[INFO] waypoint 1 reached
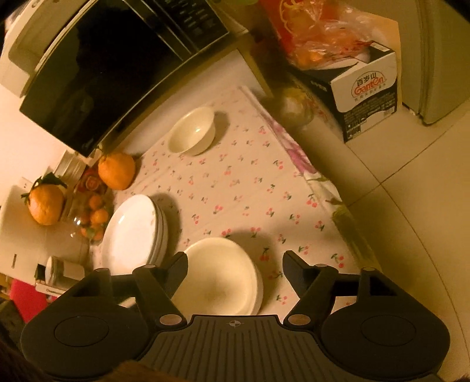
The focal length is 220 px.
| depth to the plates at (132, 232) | 406 millimetres |
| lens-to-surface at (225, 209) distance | 324 millimetres |
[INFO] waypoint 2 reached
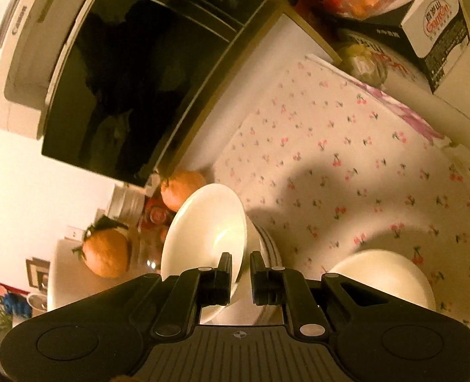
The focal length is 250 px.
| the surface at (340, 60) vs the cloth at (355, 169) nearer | the cloth at (355, 169) |
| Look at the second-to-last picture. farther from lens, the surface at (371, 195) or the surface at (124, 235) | the surface at (371, 195) |
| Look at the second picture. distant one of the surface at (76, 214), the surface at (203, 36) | the surface at (76, 214) |
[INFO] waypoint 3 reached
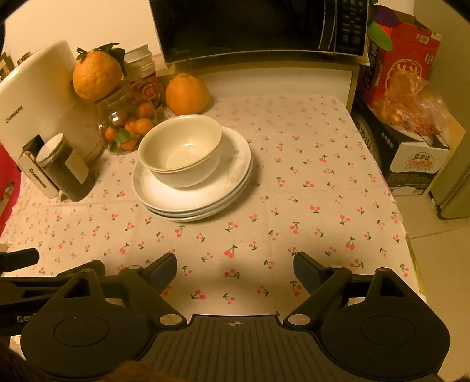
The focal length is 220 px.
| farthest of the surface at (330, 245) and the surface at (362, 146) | the surface at (362, 146) |
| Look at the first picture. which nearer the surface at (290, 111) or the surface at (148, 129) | the surface at (148, 129) |
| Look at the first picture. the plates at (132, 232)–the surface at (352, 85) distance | 612 millimetres |
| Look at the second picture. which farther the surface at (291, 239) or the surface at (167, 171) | the surface at (167, 171) |
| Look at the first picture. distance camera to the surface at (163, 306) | 63 millimetres |
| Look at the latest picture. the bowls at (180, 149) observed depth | 323 millimetres |
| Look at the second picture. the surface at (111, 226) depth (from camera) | 455 millimetres |
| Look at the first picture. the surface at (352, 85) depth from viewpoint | 432 millimetres |
